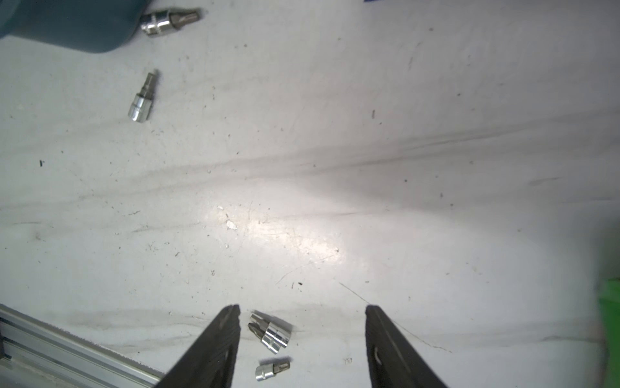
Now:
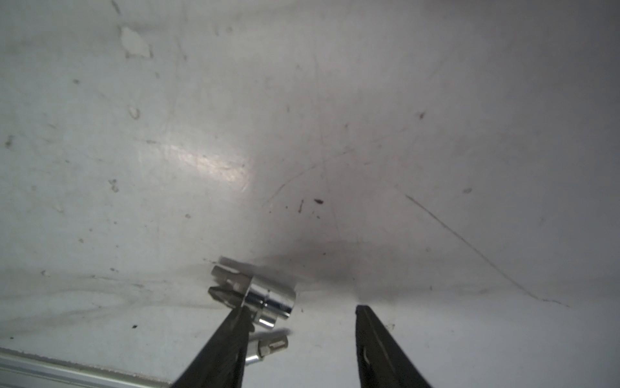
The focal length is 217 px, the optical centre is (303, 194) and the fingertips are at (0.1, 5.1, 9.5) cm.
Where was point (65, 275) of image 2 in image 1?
[179, 315]
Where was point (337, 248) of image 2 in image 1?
[311, 307]
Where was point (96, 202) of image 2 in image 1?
[203, 280]
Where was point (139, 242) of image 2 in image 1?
[218, 299]
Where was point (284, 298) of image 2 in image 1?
[284, 335]
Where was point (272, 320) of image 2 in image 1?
[277, 347]
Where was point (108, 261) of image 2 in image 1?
[201, 308]
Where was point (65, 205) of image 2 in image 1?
[190, 280]
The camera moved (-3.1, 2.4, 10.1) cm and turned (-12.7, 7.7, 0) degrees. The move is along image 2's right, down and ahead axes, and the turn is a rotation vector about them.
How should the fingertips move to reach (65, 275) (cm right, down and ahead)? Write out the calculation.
Match in image 1: (179, 315)
Lens distortion: small
Corrected for the turn = (179, 315) rotated by (12.7, -7.7, 0) degrees = (151, 265)
Parallax in x = 151 - 65 = 86 px
Pixels from centre = 151 - 303 = -152 px
Depth = (focal length * move right - pixels from centre * move ahead) / parallax = (217 * (-3.1) - (-152) * 10.1) / 86 = (-672.7 - (-1535.2)) / 86 = 862.5 / 86 = 10.0 cm
Right of the camera: about -11.0 cm
Down from the camera: about 3.6 cm
From the fingertips = (right, down, depth) - fingertips = (-11.0, 3.6, 10.0) - (0.1, 5.1, 9.5) = (-11.1, -1.5, 0.5) cm
Between the fingers? no
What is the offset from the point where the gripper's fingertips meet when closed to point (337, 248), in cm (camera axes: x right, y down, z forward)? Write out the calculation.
Match in image 1: (311, 307)
Lens distortion: small
Corrected for the turn = (311, 307) rotated by (12.7, -7.7, 0) degrees = (282, 252)
Parallax in x = 282 - 337 = -55 px
Pixels from centre = 282 - 303 = -21 px
Depth = (focal length * move right - pixels from centre * move ahead) / parallax = (217 * (-3.1) - (-21) * 10.1) / (-55) = (-672.7 - (-212.1)) / (-55) = -460.6 / (-55) = 8.4 cm
Right of the camera = (x - centre x) * depth / focal length = (337 - 303) * 8.4 / 217 = 1.3 cm
Down from the camera = (y - centre y) * depth / focal length = (248 - 194) * 8.4 / 217 = 2.1 cm
From the fingertips = (right, down, depth) - fingertips = (1.3, 2.1, 8.4) - (0.1, 5.1, 9.5) = (1.2, -3.0, -1.1) cm
Between the fingers? no
